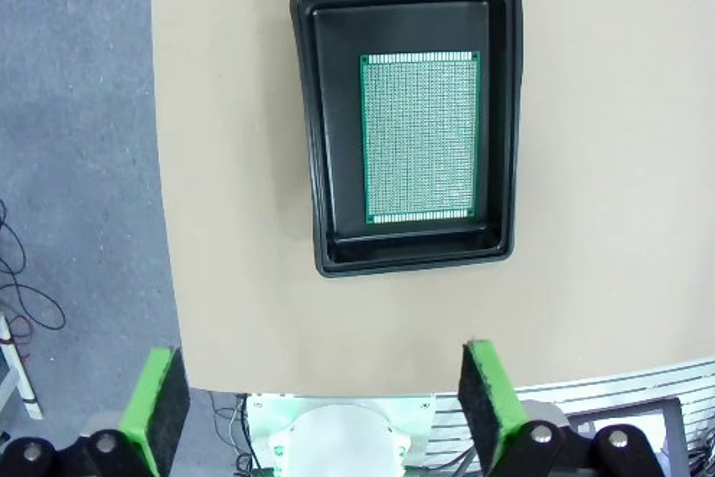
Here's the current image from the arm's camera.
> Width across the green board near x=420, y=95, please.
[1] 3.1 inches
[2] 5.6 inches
[1] 3.1 inches
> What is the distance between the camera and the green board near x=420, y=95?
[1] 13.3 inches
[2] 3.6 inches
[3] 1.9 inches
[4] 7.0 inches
[1] 13.3 inches
